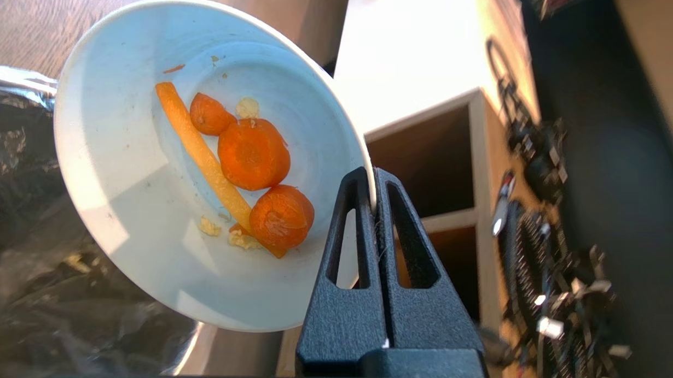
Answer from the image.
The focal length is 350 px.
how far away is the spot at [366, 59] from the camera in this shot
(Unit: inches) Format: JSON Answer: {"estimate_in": 29.4}
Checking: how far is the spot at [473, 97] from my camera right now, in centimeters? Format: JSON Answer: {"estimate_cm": 44.6}
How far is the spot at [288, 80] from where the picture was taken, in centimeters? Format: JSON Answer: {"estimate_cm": 15.0}
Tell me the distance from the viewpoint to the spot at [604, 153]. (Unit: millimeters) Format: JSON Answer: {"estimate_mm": 722}
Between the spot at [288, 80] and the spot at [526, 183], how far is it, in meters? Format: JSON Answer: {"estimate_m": 0.426}
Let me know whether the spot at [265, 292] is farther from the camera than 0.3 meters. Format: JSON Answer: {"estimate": false}
